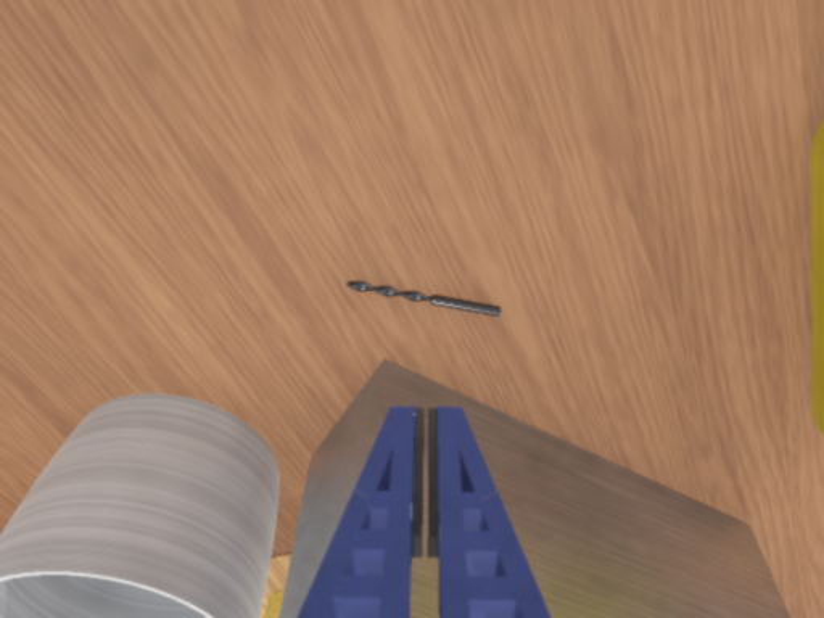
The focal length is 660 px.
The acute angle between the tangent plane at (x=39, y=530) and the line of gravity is 1°.
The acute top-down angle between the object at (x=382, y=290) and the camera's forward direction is 81°.
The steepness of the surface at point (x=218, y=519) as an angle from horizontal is 88°.
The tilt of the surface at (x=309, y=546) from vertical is 0°.
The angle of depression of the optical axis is 53°.
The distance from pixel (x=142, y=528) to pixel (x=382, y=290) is 100 millimeters.
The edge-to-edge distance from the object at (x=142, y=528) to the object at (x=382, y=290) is 75 millimeters.
